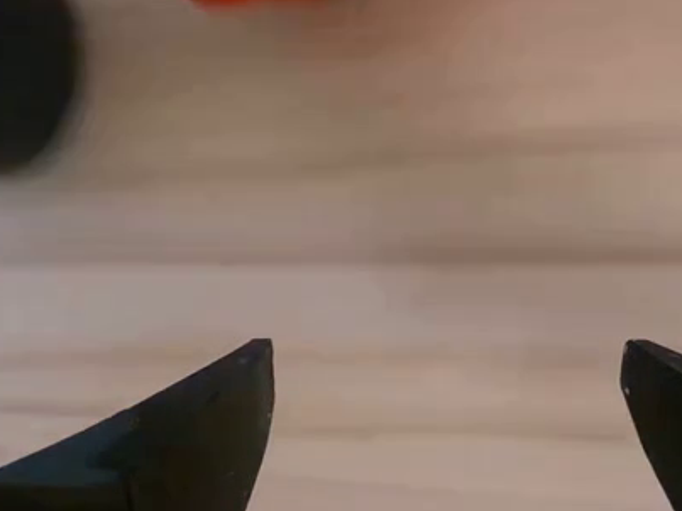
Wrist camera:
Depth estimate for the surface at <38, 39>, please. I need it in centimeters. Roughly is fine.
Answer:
20 cm
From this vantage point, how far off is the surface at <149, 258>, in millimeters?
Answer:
201 mm
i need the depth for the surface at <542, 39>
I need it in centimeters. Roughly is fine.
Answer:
15 cm
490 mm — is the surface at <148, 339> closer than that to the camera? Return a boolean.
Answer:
true
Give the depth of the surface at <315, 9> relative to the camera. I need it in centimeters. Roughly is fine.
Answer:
17 cm
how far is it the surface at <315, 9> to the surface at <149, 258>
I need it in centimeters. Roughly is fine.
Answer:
10 cm
